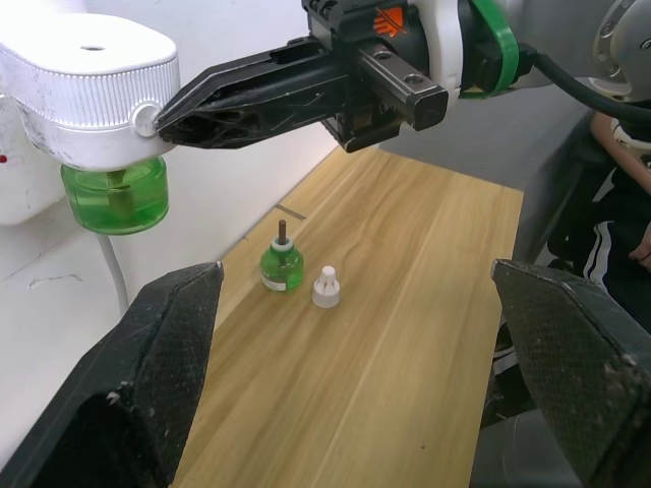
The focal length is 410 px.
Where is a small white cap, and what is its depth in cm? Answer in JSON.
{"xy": [327, 287], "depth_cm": 39.7}
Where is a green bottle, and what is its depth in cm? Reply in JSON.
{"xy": [281, 263], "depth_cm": 40.1}
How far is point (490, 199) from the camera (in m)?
0.58
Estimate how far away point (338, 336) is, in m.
0.39
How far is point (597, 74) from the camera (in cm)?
18.6
